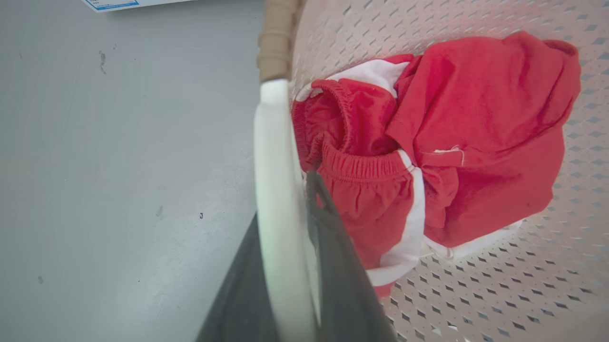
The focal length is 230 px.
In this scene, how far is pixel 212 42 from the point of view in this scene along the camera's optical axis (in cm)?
43.1

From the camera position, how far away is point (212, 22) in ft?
1.411

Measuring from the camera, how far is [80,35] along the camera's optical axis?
0.403 metres

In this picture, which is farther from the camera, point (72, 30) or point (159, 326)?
point (72, 30)

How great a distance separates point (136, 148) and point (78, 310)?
28.3 centimetres

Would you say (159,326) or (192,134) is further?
(192,134)

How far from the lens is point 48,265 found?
0.400 meters

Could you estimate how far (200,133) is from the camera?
16.95 inches

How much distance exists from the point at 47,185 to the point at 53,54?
240 mm

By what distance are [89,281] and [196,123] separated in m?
0.348

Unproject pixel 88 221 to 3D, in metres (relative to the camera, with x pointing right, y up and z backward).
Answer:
(-0.391, -0.104, -0.408)

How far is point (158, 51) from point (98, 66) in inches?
4.39

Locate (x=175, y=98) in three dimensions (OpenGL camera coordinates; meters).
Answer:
(-0.237, 0.122, -0.425)

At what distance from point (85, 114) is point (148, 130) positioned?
0.116 meters

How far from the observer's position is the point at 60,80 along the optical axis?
40.0 cm

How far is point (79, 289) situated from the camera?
0.393 m

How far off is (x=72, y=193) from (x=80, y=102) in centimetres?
16.6

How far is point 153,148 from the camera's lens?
0.421 meters

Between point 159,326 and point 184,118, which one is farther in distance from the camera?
point 184,118

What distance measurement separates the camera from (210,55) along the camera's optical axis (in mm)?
431

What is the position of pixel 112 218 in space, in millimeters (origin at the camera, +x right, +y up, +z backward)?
(-347, -98, -413)
